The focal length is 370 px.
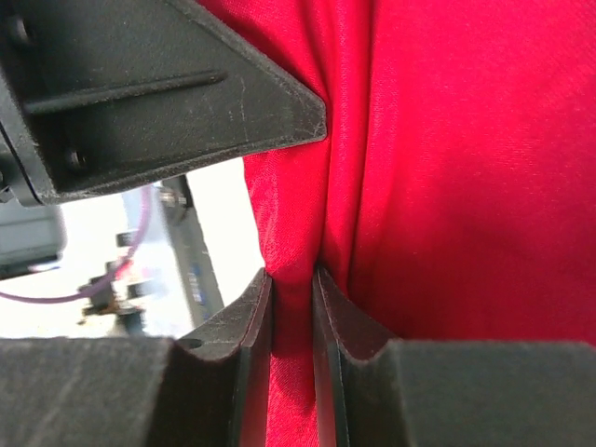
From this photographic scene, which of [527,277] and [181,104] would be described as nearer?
[527,277]

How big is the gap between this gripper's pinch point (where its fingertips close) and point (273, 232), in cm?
3.1

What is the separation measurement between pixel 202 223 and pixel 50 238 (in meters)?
2.08

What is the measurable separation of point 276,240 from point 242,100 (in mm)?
46

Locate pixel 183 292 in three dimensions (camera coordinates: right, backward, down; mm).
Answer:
(-124, -394, 70)

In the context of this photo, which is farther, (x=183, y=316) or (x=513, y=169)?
(x=183, y=316)

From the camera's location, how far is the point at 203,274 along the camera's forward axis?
1.044 ft

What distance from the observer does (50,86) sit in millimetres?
93

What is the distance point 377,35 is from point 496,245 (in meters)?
0.07

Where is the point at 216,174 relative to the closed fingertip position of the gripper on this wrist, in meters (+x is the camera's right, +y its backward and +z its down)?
(-0.053, -0.092, -0.054)

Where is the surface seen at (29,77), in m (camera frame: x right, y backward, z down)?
(-0.065, -0.087, -0.036)

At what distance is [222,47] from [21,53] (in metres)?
0.05

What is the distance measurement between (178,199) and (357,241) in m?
0.24

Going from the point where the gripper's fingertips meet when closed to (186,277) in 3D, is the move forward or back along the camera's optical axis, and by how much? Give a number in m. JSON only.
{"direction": "forward", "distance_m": 0.219}

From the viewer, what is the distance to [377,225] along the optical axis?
11.8 centimetres

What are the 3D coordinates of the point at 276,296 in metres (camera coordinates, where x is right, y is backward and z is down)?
(-0.008, -0.127, 0.024)

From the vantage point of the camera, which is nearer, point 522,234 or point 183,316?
point 522,234

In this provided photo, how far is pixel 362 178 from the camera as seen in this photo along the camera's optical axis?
0.12 metres

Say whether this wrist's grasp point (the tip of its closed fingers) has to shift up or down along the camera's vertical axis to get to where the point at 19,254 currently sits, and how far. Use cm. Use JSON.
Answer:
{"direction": "down", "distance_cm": 12.2}

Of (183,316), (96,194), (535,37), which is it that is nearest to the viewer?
(535,37)

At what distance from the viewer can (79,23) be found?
89 mm

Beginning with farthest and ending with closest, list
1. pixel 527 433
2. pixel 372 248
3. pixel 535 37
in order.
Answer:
pixel 372 248 > pixel 535 37 > pixel 527 433

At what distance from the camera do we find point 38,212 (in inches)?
75.55

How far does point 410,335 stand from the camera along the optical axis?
0.12 m

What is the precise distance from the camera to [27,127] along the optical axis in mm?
84

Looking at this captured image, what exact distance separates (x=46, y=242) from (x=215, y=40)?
227.0 cm

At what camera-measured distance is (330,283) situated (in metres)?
0.12
